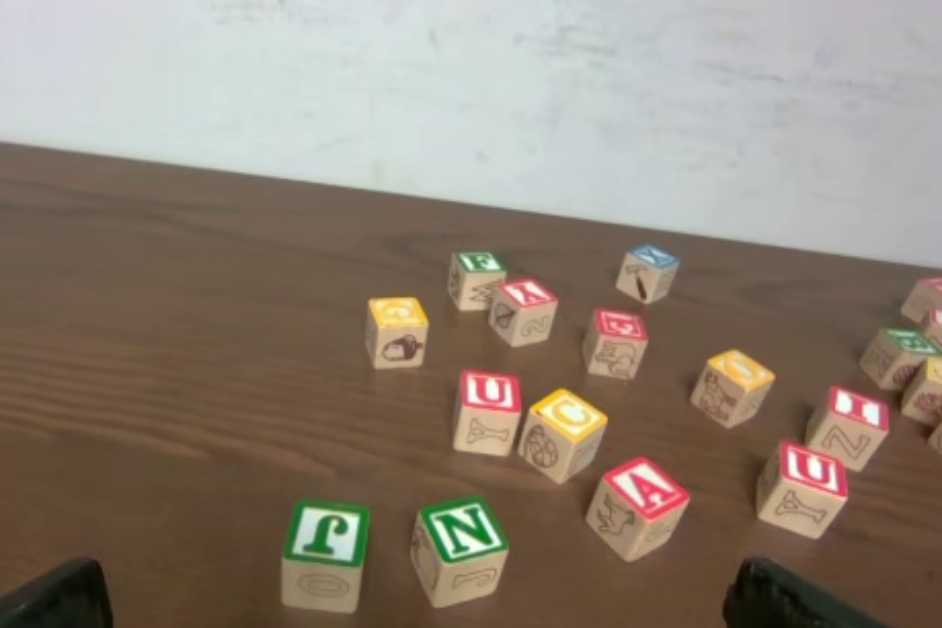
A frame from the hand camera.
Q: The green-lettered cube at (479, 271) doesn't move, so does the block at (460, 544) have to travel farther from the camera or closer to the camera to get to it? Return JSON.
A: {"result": "farther"}
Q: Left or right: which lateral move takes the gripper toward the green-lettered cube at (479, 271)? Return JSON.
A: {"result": "right"}
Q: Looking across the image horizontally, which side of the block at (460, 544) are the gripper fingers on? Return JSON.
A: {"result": "left"}
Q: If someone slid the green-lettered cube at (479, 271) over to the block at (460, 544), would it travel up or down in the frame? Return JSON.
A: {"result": "down"}
